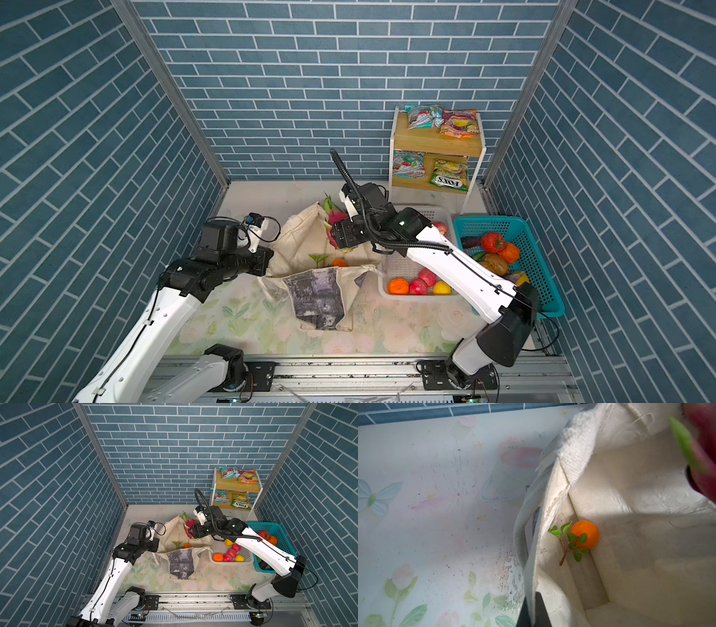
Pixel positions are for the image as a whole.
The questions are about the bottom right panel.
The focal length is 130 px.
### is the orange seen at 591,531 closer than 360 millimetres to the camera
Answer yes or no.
Yes.

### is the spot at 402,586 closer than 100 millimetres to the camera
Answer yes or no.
No.

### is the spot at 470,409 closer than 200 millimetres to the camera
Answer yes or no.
No.

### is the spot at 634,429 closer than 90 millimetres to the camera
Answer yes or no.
No.

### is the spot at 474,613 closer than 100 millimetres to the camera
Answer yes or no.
No.

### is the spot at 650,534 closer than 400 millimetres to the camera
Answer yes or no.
Yes.

